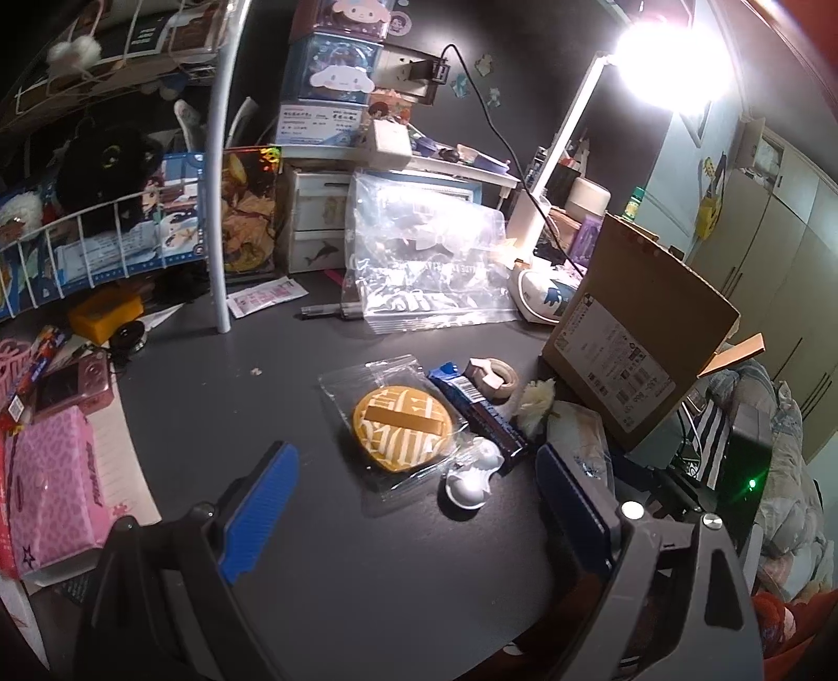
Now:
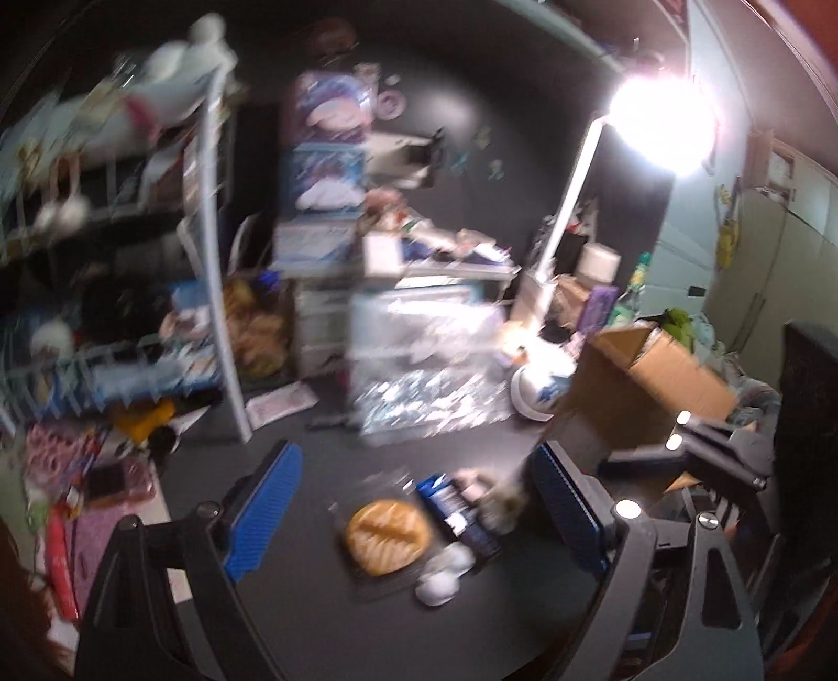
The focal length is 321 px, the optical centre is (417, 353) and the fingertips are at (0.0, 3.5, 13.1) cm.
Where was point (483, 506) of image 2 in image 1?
[502, 401]
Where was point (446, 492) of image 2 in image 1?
[460, 381]
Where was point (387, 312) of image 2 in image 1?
[392, 196]
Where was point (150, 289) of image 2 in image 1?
[142, 138]
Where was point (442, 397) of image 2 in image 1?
[445, 291]
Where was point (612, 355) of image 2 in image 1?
[635, 233]
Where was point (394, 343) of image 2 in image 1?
[397, 227]
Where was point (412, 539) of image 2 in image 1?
[432, 429]
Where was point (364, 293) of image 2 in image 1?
[368, 175]
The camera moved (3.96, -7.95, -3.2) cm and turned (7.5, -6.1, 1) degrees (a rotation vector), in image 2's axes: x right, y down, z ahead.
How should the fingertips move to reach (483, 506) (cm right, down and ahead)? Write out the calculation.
Same point in image 1: (502, 401)
Lens distortion: too large to triangulate
Estimated depth ≈ 27.9 cm
Right of the camera ≈ 6.3 cm
Down from the camera ≈ 14.7 cm
From the fingertips = (right, down, depth) − fingertips = (6.3, 14.7, 27.9) − (0.0, 3.5, 13.1) = (6.3, 11.2, 14.8) cm
Between the fingers? no
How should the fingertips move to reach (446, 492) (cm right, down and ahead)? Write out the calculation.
Same point in image 1: (460, 381)
Lens distortion: too large to triangulate
Estimated depth ≈ 29.7 cm
Right of the camera ≈ 2.8 cm
Down from the camera ≈ 13.8 cm
From the fingertips = (right, down, depth) − fingertips = (2.8, 13.8, 29.7) − (0.0, 3.5, 13.1) = (2.8, 10.3, 16.6) cm
Between the fingers? no
